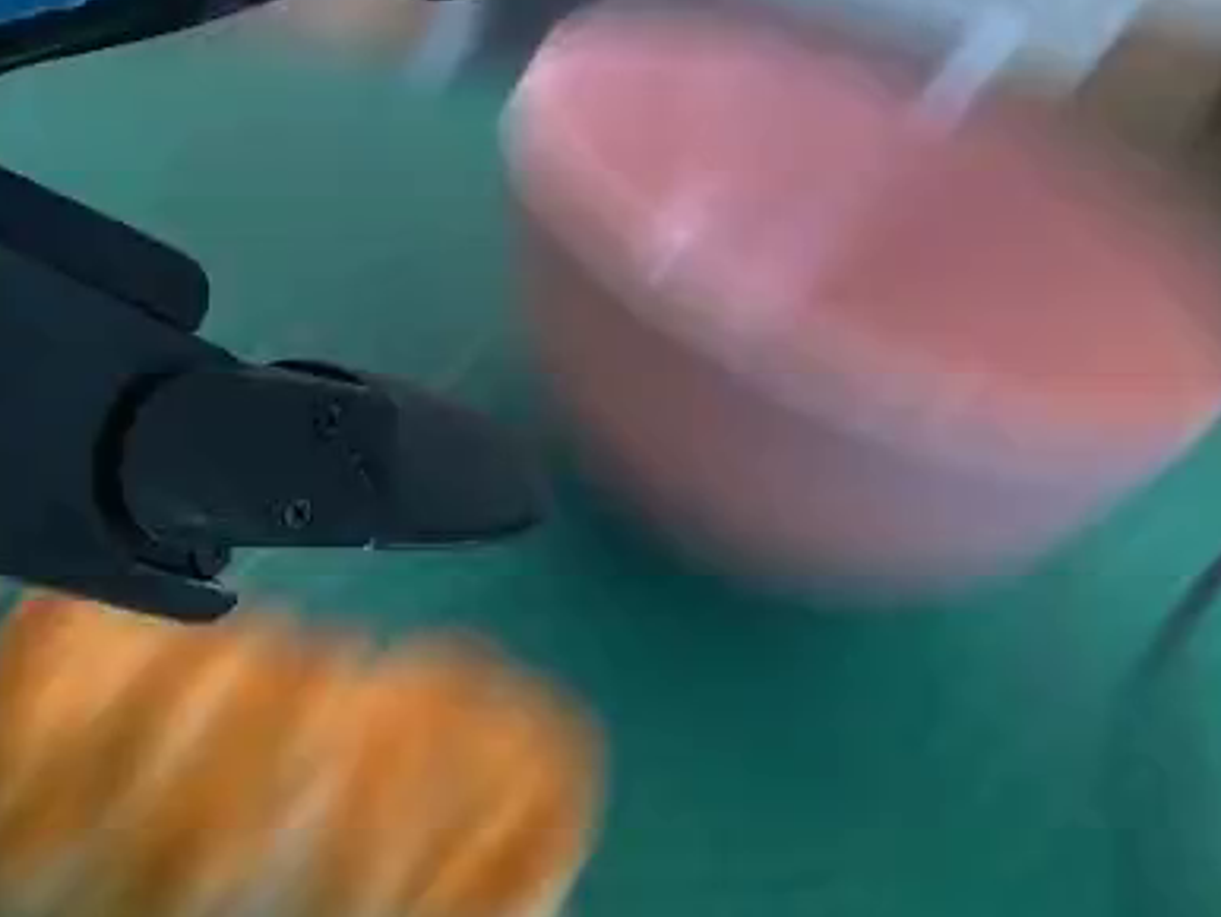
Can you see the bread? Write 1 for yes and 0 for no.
1
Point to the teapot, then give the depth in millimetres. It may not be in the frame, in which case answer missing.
missing
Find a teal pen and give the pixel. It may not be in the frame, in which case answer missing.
missing
